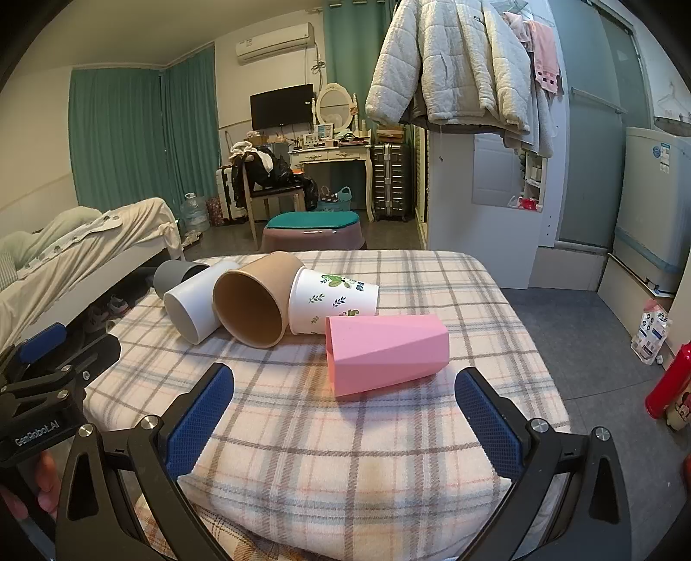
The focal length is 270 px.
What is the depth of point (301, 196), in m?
1.760
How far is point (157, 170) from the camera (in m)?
2.687
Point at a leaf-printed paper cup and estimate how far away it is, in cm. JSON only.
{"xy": [318, 294], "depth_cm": 24.3}
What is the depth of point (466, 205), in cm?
108.4
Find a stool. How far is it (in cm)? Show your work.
Pixel: (289, 230)
Endpoints: (263, 232), (361, 229)
Size in pixels = sqrt((361 - 263)^2 + (232 - 229)^2) = 98 px
Physical size: about 31.4 cm
Distance from the camera = focal length * physical size / size in pixels = 270 * 31.4 / 98 = 86.5 cm
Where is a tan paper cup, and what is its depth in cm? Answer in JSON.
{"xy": [250, 297], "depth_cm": 30.0}
